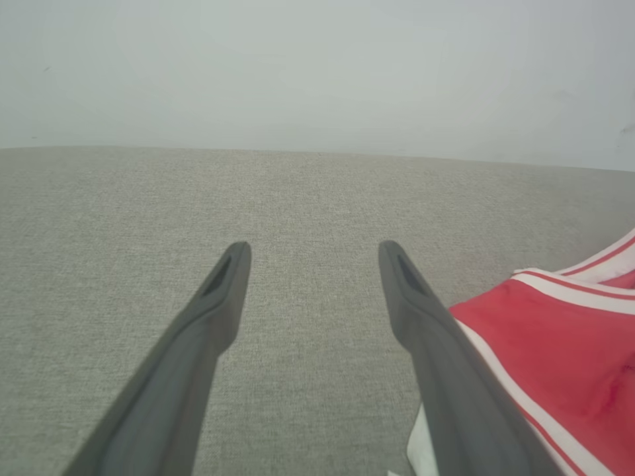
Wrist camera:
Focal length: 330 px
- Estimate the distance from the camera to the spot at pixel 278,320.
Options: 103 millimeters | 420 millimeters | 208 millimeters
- 208 millimeters
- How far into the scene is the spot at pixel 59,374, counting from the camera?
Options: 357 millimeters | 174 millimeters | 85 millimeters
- 174 millimeters
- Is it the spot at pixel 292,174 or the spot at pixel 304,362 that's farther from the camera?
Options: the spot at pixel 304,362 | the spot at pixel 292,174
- the spot at pixel 292,174
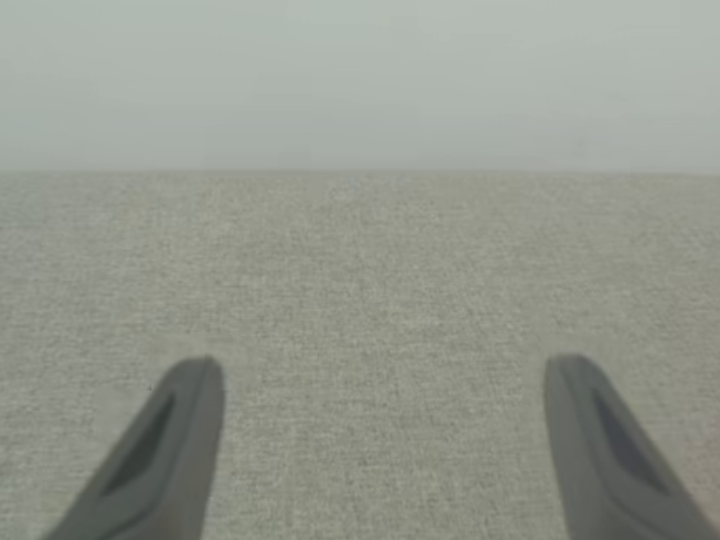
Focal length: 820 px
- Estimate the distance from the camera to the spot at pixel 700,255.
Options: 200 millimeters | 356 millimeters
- 356 millimeters
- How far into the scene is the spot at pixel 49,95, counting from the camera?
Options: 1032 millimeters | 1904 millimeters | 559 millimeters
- 559 millimeters
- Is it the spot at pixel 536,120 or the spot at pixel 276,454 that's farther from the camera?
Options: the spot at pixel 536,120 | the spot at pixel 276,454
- the spot at pixel 536,120
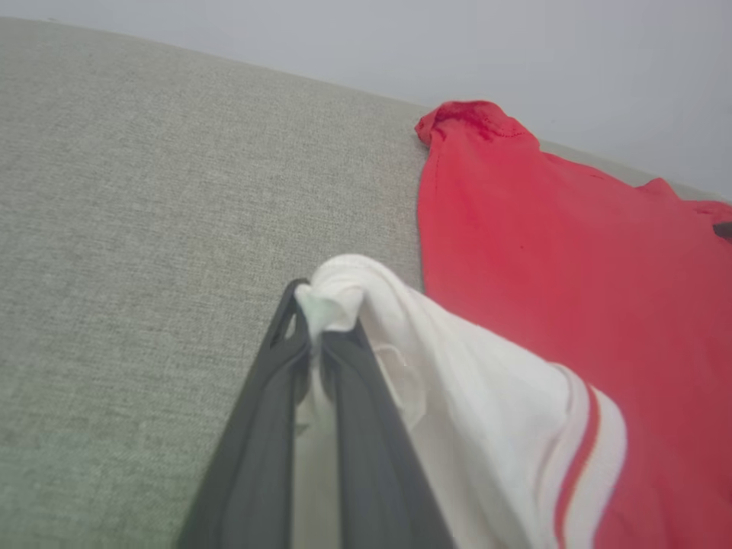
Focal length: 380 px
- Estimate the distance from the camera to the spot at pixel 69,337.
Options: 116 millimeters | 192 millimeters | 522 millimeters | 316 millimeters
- 116 millimeters
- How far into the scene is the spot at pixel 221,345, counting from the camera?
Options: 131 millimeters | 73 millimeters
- 131 millimeters
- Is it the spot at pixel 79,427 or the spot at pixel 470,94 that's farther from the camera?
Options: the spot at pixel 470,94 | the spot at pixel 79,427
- the spot at pixel 470,94
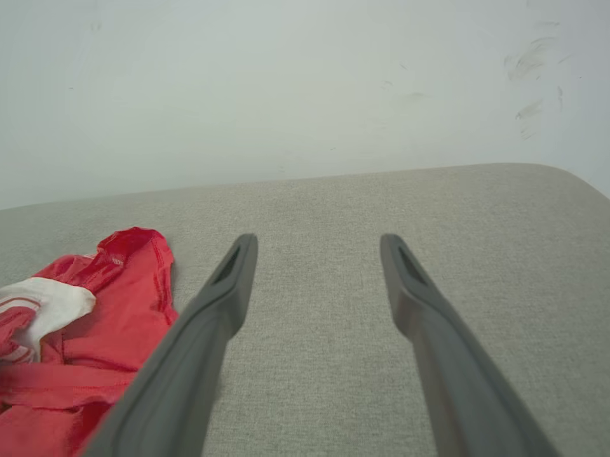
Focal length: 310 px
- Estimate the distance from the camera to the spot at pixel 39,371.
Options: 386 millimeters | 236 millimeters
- 236 millimeters
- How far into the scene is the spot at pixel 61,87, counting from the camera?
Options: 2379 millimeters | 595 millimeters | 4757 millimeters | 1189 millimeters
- 595 millimeters
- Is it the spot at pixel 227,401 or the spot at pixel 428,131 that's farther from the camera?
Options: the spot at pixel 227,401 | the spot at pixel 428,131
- the spot at pixel 428,131
